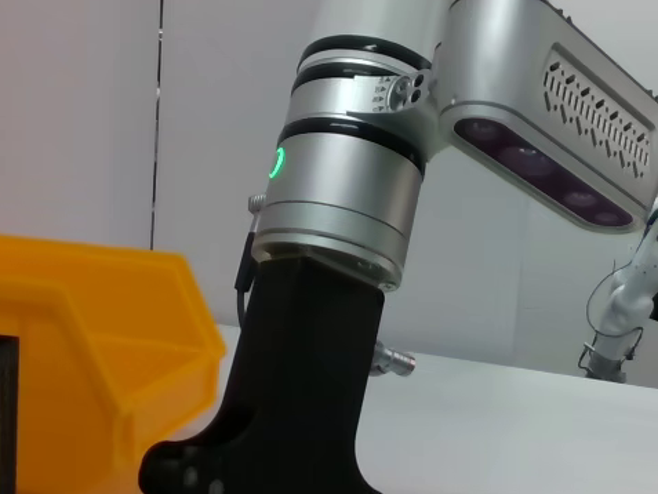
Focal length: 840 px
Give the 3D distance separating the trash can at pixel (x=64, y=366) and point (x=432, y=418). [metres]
about 0.295 m

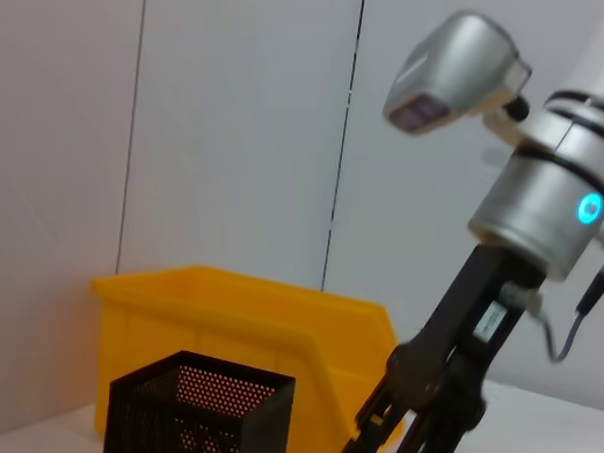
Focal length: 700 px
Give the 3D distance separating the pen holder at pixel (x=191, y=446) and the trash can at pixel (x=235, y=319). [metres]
about 0.144 m

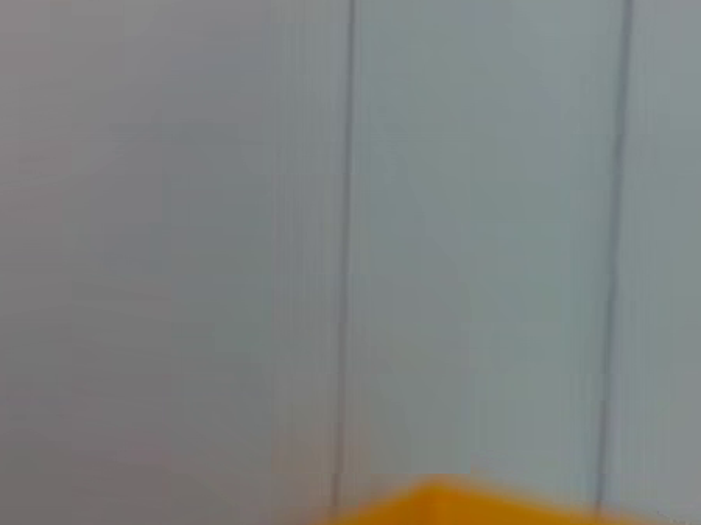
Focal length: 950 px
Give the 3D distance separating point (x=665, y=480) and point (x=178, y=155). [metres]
about 0.684 m

